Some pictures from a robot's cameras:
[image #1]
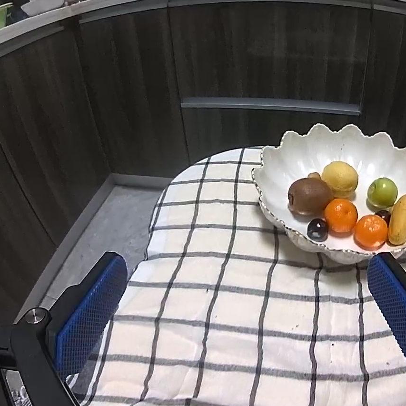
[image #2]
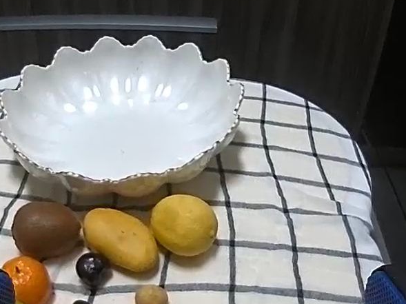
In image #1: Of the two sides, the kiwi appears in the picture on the right.
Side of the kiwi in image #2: left.
